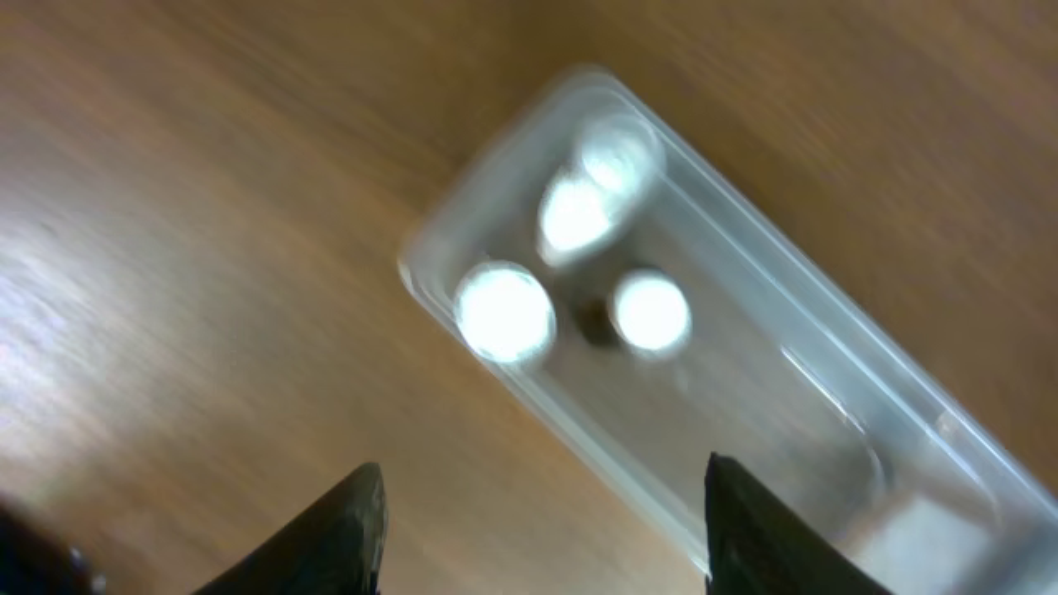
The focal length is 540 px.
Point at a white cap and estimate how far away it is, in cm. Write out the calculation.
Pixel: (505, 311)
Edge pixels: (504, 261), (504, 362)
Span in the image = 362 - 261 = 101 px
Real span: about 3.7 cm
Distance from the camera = focal length * real span / span in the image = 540 * 3.7 / 101 = 19.8 cm
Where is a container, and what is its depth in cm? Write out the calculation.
Pixel: (791, 390)
Edge pixels: (634, 508), (842, 292)
Span in the image = sqrt((842 - 634)^2 + (508 - 292)^2) = 300 px
Real span: about 19.0 cm
Distance from the camera = focal length * real span / span in the image = 540 * 19.0 / 300 = 34.2 cm
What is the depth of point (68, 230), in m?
0.337
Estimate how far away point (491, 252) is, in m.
0.338
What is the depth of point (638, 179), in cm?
19.3
